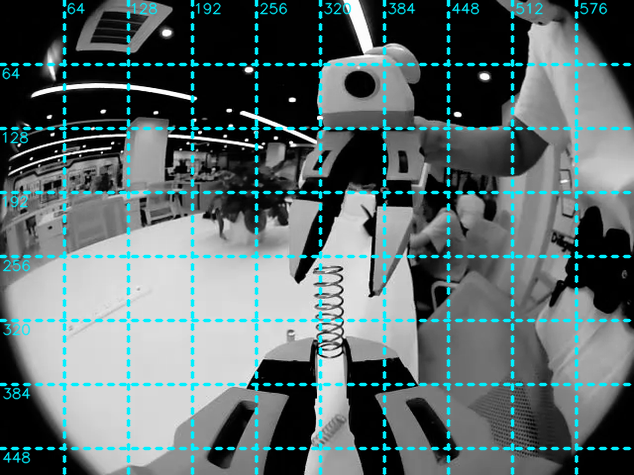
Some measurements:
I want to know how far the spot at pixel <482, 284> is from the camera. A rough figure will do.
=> 28 centimetres.
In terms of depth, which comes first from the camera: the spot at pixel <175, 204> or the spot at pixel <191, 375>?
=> The spot at pixel <191, 375>.
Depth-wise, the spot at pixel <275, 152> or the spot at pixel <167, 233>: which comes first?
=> The spot at pixel <167, 233>.
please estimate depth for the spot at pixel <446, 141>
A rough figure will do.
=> 21 centimetres.
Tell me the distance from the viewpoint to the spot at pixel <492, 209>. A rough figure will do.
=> 209 centimetres.
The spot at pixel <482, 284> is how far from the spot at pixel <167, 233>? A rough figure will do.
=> 109 centimetres.
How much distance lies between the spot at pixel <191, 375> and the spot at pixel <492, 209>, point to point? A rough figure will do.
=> 309 centimetres.
